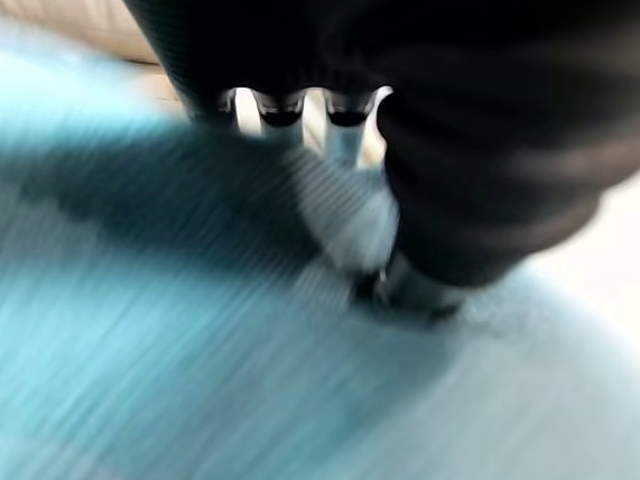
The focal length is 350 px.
Range to pixel (495, 415)?
The distance between the lens and pixel (495, 415) is 0.120 metres.
Which lies at a shorter distance from the camera: pixel (109, 471) or pixel (435, 101)?
Weighing pixel (109, 471) against pixel (435, 101) for camera distance, the nearer is pixel (435, 101).
I need to know if pixel (419, 348) is closer than 0.2 metres to the camera.
Yep
From where the camera is, is pixel (76, 338) the more distant one compared to pixel (633, 440)?
Nope
Estimate depth: pixel (324, 450).
From the lens, pixel (324, 450) is about 0.104 metres away.
